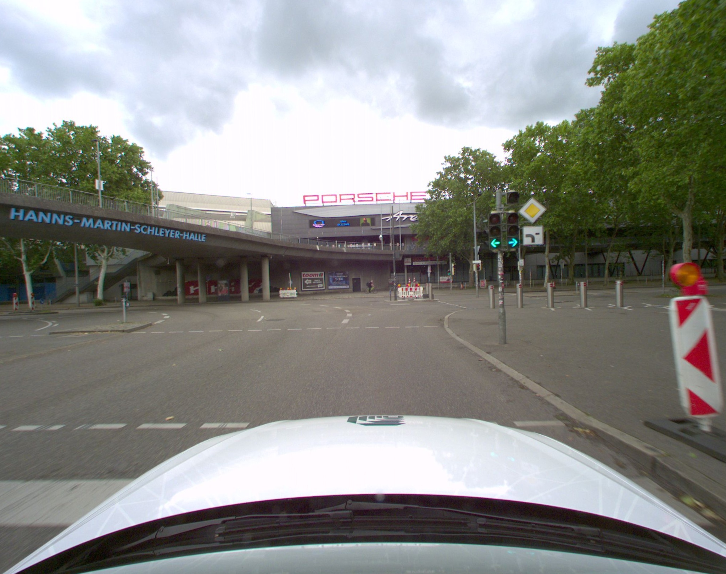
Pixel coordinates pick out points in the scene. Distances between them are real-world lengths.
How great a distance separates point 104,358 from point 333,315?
10545 millimetres

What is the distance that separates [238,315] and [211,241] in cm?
1482

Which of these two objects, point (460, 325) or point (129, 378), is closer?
point (129, 378)

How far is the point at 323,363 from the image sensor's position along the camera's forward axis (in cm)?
685

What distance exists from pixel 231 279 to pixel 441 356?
46.8 metres

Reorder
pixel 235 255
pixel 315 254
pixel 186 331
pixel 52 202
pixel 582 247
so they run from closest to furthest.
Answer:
pixel 186 331 → pixel 52 202 → pixel 235 255 → pixel 315 254 → pixel 582 247

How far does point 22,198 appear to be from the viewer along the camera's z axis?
18.4m

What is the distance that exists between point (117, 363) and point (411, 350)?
625 centimetres

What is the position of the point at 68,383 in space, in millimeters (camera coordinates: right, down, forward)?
(-4822, 1557, 5757)

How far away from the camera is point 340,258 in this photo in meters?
48.4

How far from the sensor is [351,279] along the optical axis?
177 ft

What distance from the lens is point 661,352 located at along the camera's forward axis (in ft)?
20.8

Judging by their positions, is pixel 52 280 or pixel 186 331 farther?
pixel 52 280

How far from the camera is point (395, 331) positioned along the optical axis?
11089 mm

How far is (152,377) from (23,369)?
3.17m

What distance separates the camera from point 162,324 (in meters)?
15.1

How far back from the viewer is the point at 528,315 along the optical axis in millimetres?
13792

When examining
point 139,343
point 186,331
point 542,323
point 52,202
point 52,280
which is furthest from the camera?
point 52,280

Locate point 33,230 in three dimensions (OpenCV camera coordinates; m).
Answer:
(-19.20, -3.27, 20.52)

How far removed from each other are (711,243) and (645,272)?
13.0 m

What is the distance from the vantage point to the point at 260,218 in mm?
74511

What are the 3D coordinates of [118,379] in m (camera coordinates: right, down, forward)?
(-4.17, 1.56, 5.99)

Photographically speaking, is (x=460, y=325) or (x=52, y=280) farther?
(x=52, y=280)
